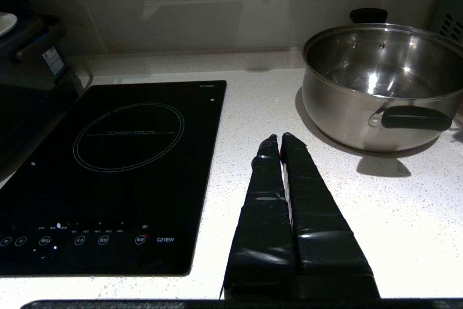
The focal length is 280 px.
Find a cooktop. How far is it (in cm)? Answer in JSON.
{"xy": [93, 213], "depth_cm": 35.4}
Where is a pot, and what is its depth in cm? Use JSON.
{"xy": [392, 73], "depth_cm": 49.8}
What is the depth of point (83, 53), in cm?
61.4
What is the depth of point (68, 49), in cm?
60.7
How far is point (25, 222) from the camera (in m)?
0.348
